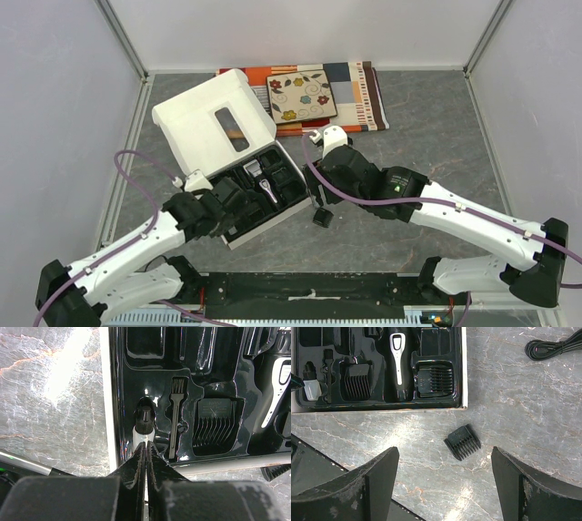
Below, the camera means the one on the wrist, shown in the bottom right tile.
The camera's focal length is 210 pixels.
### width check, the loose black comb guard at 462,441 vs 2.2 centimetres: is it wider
yes

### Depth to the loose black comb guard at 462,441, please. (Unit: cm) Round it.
34 centimetres

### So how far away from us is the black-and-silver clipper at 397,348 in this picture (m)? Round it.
0.31 metres

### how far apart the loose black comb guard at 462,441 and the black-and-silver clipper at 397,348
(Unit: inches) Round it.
7 inches

